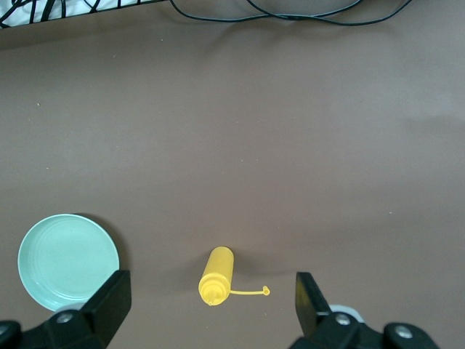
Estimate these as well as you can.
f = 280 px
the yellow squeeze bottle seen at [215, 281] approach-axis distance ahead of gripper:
23 centimeters
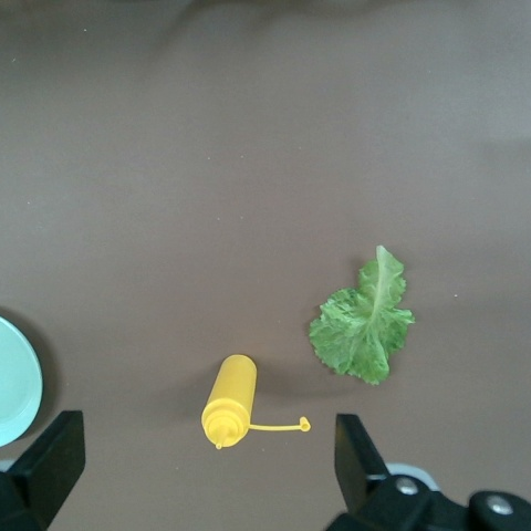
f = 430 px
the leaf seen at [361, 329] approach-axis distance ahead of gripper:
35 centimeters
